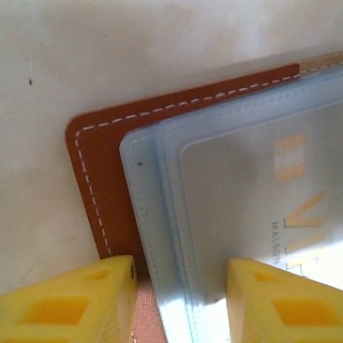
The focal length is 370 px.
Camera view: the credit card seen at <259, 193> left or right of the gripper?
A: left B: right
B
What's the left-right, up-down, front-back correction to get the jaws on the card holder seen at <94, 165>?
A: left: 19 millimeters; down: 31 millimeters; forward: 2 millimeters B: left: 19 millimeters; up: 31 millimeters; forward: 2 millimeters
B
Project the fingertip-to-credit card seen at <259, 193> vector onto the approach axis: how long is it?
6 millimeters
